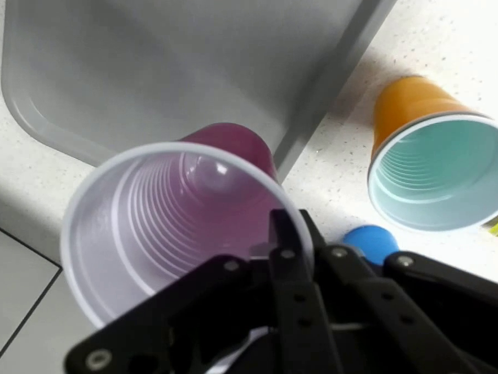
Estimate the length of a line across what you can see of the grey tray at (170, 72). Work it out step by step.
Actual size ≈ 34.7 cm
Edge pixels: (1, 90), (338, 90)
Apparent size = 338 - 1 = 337 px
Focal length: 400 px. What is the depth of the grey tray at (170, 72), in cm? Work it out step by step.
Distance from the camera = focal length · actual size / apparent size = 400 · 34.7 / 337 = 41.2 cm
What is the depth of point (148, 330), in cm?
9.4
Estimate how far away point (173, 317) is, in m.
0.098
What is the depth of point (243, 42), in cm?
35.5
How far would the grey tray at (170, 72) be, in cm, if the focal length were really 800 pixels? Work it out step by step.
Distance from the camera = focal length · actual size / apparent size = 800 · 34.7 / 337 = 82.4 cm
